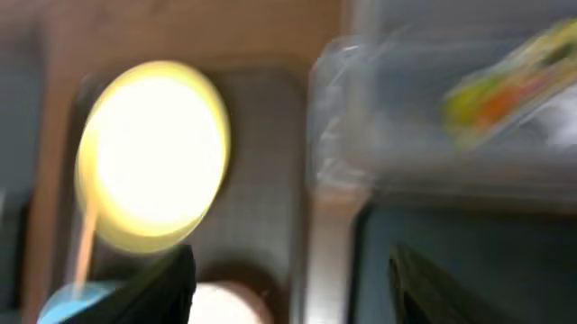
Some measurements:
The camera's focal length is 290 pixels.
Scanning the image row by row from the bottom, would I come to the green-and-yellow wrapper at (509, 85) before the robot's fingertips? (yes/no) no
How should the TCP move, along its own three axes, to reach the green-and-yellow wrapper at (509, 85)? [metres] 0.175 to the right, then 0.030 up, then 0.160 forward
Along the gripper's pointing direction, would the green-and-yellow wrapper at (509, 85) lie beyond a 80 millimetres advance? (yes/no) yes
